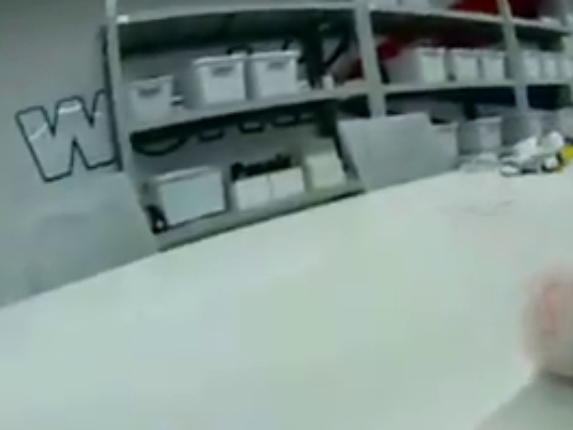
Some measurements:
[request] Please give distance of the surface at (204,137) from the white table at (258,396). If it isn't there, say "N/A".
[reply] 257 cm
[request] What is the distance between the camera and the surface at (305,35)?
[reply] 293 cm
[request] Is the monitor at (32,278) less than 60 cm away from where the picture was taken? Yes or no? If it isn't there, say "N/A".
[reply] N/A
